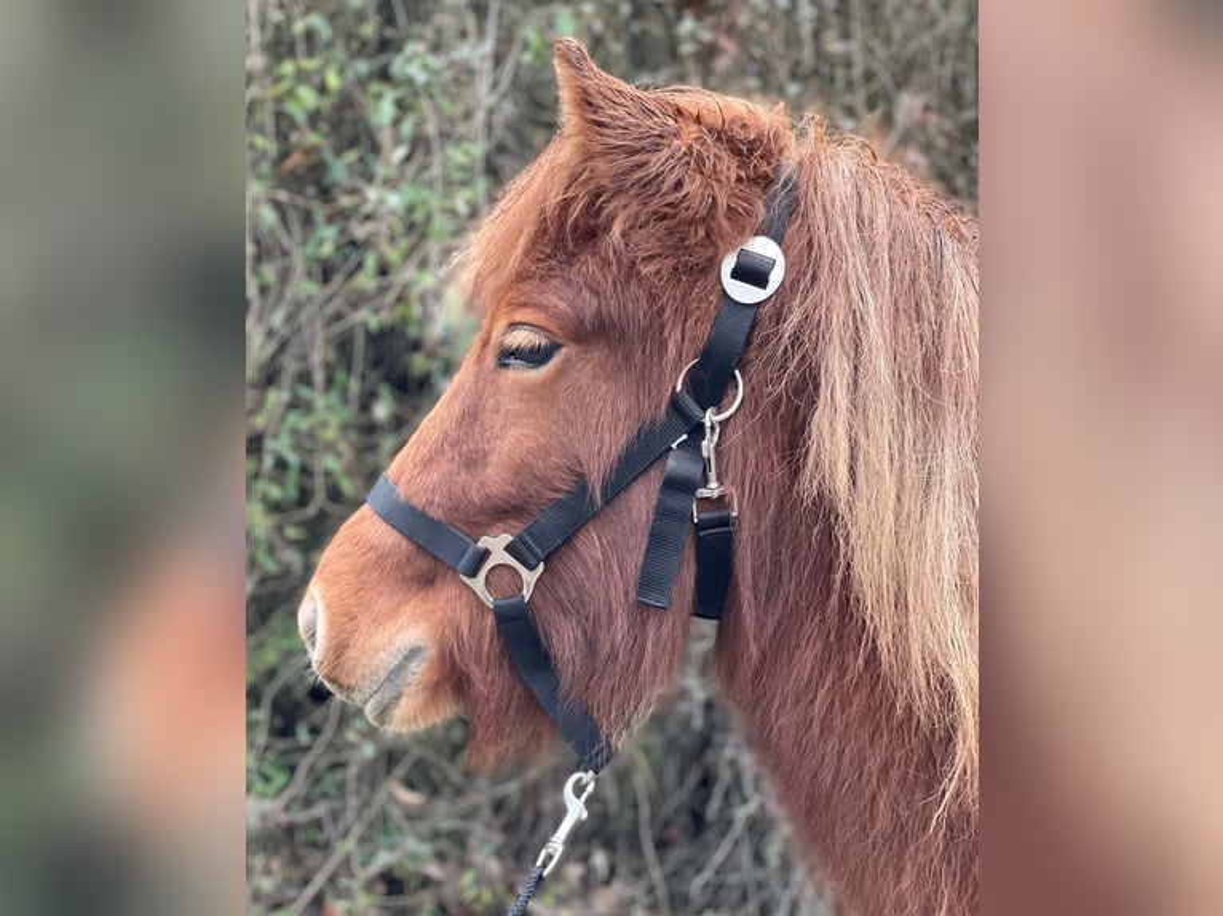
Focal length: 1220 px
i need the depth for the point at 960,694
In cm, please. 76.8
i need the depth for the metal halter ring located at 500,560
In cm, please. 83.4
i need the depth for the black halter
In cm, please. 81.4
i need the depth for the black nylon strap located at 736,310
In cm, please. 79.2
i need the depth for the silver clip located at 711,468
In cm, please. 80.0
